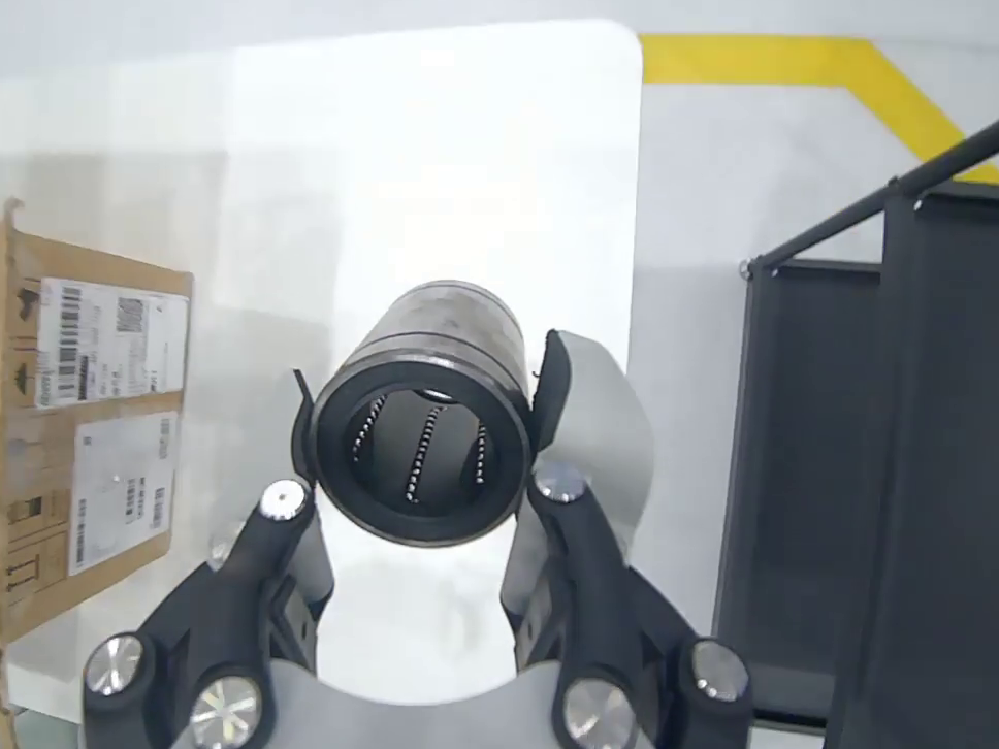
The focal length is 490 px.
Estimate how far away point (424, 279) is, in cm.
36.3
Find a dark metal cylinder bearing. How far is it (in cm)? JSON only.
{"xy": [419, 428], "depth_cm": 12.1}
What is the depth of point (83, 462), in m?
0.305
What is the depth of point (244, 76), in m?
0.397
